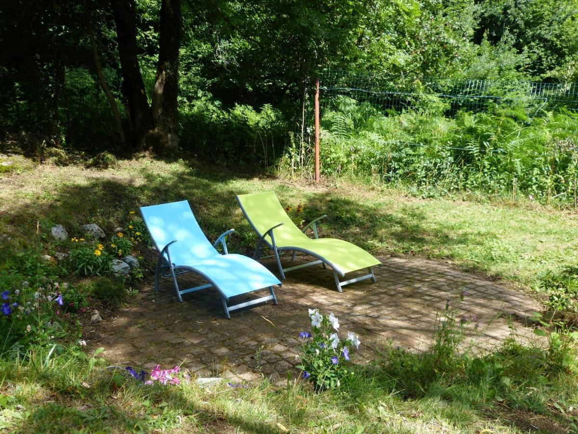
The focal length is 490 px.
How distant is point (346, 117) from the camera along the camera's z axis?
1059 cm

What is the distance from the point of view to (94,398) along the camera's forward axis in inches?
105

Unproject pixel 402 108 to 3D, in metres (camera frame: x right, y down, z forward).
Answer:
(2.64, -2.52, 11.35)

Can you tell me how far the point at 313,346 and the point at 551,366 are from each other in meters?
1.60

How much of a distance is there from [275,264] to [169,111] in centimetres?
454

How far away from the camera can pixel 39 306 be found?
371cm

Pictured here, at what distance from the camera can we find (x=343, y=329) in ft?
13.3

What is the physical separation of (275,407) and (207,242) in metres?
3.08

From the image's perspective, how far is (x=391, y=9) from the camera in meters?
13.0

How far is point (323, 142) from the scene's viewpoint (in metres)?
9.95

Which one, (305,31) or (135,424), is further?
(305,31)

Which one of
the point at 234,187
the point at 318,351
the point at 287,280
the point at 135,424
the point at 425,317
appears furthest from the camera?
the point at 234,187

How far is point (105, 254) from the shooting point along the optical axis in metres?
5.22

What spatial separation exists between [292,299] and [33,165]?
4.96 meters

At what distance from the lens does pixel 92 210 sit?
6391mm

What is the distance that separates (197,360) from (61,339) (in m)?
1.03

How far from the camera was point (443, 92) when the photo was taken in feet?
36.6

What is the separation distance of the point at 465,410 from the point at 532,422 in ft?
1.24

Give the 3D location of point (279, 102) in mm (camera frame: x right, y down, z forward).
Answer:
(-238, -2755, 11734)

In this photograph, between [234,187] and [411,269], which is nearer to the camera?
[411,269]

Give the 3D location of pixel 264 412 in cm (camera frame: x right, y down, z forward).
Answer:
(-13, 108, 270)

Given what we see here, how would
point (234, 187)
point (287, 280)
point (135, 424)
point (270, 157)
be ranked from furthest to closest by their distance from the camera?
point (270, 157)
point (234, 187)
point (287, 280)
point (135, 424)

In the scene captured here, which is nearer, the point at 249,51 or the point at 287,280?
the point at 287,280
